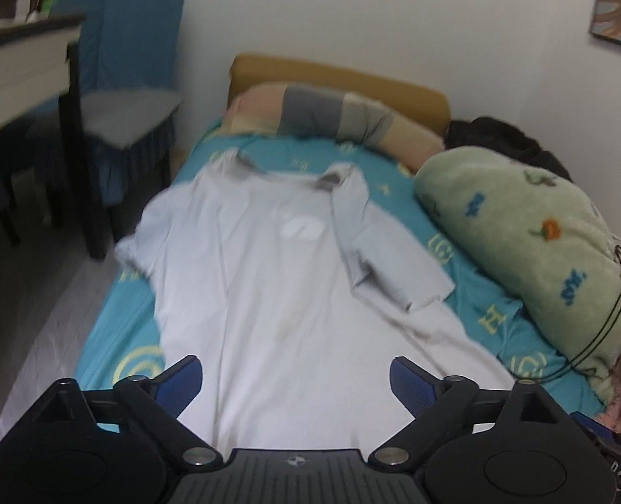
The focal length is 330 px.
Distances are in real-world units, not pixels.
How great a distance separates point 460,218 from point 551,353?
31.4 centimetres

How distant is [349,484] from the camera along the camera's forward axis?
4.8 cm

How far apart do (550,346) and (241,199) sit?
0.617 m

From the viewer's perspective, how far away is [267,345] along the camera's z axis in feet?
1.120

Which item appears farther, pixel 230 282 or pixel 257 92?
pixel 257 92

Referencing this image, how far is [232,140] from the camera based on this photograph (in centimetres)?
77.4

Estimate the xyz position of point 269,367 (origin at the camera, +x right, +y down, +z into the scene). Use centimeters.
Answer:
(-4.2, 11.8, 31.9)

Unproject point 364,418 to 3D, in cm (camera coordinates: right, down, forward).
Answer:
(5.6, 16.4, 29.2)

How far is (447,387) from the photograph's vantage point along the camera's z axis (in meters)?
0.094

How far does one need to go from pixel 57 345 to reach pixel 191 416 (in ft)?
2.283

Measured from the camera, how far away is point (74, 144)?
0.656 meters

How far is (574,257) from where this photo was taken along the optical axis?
428 millimetres

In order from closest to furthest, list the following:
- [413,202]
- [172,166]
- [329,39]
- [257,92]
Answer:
1. [413,202]
2. [257,92]
3. [329,39]
4. [172,166]

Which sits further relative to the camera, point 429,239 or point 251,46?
point 251,46

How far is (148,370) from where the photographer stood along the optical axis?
11.67 inches

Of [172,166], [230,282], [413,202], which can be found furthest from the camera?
[172,166]

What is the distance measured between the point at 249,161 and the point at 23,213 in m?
1.164

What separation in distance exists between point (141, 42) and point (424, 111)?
107.8 cm

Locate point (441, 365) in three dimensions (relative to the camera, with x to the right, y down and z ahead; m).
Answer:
(0.165, 0.138, 0.366)

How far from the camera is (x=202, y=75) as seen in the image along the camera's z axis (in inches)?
45.37

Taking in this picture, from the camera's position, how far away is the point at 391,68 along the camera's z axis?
113.3 centimetres

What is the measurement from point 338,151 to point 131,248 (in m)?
0.605

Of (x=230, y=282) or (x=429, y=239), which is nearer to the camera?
(x=230, y=282)
